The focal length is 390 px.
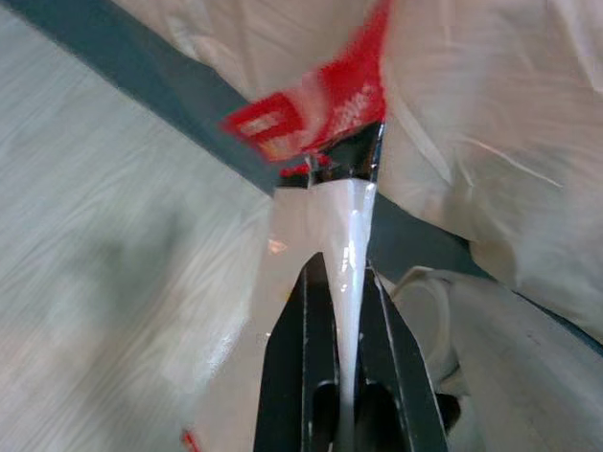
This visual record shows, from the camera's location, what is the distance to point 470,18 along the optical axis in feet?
0.801

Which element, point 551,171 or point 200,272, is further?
point 200,272

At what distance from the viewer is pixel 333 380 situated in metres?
0.067

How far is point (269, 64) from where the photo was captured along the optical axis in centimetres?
38.0

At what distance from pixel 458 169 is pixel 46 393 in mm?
525

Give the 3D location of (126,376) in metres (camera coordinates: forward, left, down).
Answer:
(0.493, 0.219, 0.189)

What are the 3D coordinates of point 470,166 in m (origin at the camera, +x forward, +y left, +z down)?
(0.319, -0.138, -0.049)

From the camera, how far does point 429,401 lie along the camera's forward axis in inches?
2.60

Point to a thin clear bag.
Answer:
(321,236)

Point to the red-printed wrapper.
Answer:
[316,101]

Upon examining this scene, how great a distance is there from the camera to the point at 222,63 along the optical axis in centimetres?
42.6

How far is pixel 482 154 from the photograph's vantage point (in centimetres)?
30.5

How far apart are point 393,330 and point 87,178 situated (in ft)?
1.985

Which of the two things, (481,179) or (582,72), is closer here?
(582,72)

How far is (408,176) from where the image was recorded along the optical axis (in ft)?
1.212

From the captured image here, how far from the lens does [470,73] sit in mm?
267

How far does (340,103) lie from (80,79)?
0.670 metres

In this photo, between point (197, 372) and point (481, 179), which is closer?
point (481, 179)

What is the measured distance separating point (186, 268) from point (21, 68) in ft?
1.386
